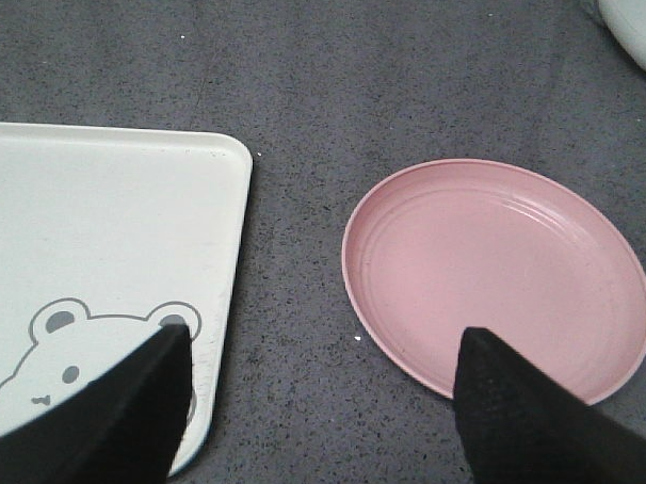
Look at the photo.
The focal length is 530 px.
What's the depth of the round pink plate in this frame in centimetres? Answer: 38.2
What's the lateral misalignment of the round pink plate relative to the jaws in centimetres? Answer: 9.6 to the right
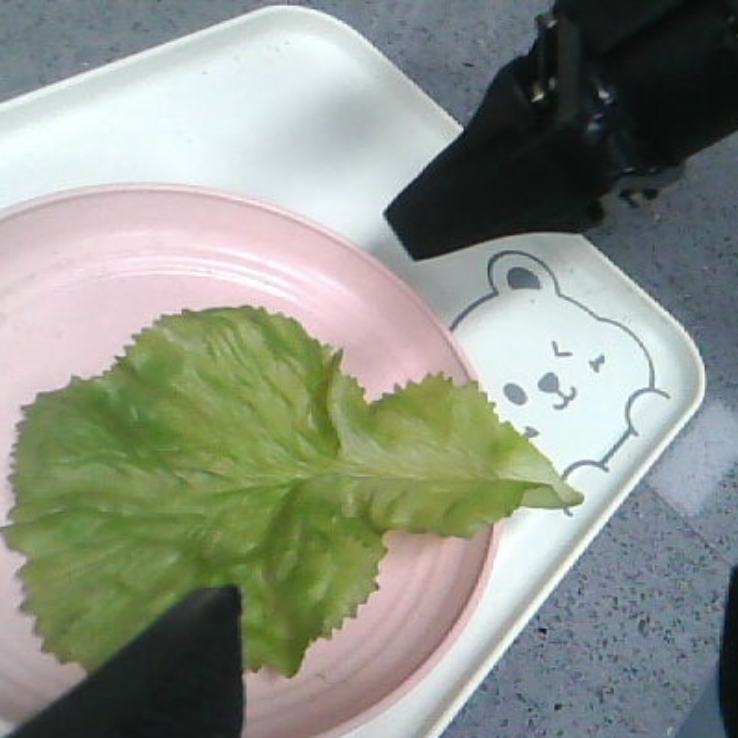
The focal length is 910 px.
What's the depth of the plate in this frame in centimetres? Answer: 31.2
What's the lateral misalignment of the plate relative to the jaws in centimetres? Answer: 14.7 to the left
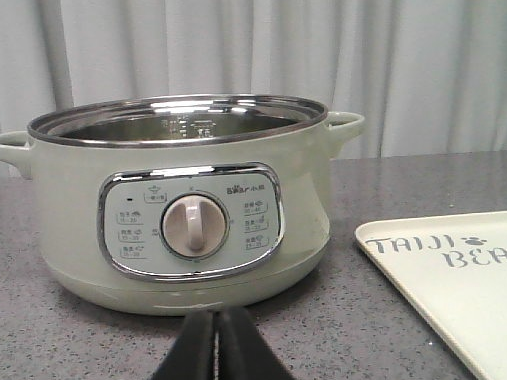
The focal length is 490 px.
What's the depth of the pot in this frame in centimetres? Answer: 29.4
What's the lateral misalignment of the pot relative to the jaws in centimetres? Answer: 1.5 to the left
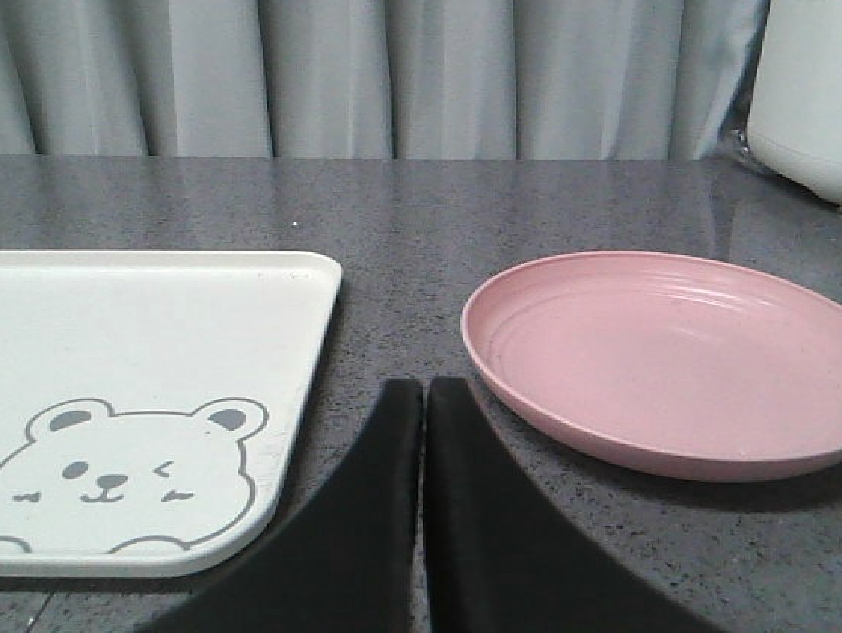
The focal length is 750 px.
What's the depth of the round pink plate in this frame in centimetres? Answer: 37.0
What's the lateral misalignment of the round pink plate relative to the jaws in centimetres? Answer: 12.9 to the right
